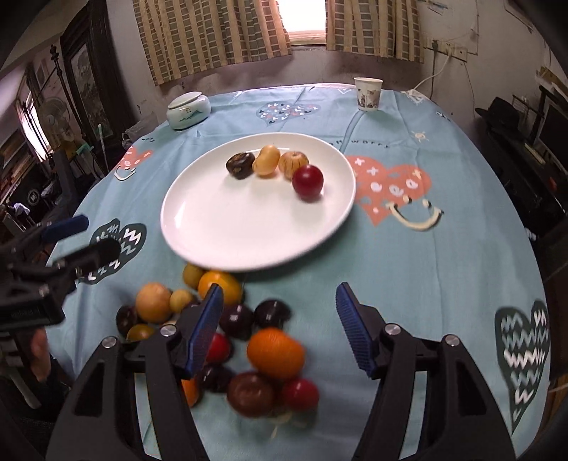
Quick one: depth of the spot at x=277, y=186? 29.4 cm
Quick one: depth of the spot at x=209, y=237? 25.5 cm
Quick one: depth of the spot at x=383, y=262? 20.6 cm
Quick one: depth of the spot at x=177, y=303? 18.7 cm
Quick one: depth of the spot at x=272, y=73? 96.4 cm
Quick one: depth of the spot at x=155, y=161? 42.9 cm
